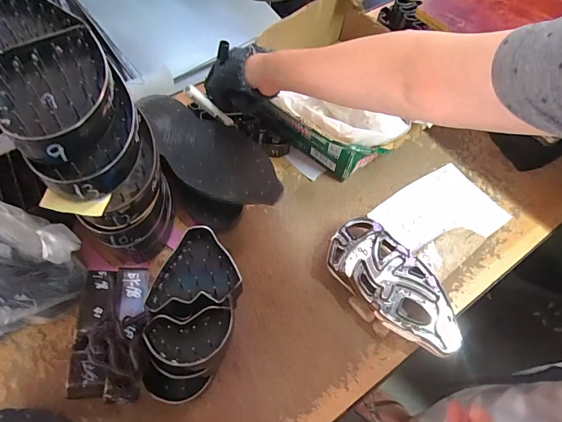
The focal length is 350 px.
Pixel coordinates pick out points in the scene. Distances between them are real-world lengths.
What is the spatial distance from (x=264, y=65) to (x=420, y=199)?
0.340 meters

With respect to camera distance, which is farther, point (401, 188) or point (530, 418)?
point (401, 188)

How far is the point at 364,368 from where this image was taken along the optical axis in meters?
0.465

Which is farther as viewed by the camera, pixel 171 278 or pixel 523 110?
pixel 171 278

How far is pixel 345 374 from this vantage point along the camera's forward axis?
0.461 metres

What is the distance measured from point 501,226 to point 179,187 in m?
0.523

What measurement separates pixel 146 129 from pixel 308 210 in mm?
274

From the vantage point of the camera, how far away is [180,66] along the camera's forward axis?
1.520 metres

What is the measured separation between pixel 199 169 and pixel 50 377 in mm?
325

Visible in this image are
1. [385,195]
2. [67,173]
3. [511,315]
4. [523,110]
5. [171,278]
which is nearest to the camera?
[523,110]

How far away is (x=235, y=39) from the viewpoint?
4.920ft

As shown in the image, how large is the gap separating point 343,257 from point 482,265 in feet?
0.743

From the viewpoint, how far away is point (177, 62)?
1.514 metres

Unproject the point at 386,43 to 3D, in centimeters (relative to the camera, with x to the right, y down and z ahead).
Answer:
(10.5, -16.6, 34.7)

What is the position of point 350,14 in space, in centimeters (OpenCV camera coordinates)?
(13.8, -38.8, 69.4)

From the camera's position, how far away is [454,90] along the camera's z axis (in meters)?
0.296

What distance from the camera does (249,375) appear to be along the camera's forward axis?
17.86 inches

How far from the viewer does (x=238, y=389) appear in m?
0.446

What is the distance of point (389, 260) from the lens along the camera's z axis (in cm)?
50.5

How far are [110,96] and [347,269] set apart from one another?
14.32 inches

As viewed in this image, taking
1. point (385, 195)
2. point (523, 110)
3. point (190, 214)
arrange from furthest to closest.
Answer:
point (385, 195), point (190, 214), point (523, 110)

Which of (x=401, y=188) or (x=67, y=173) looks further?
(x=401, y=188)

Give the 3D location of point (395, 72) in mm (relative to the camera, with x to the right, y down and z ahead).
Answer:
(111, -134, 341)
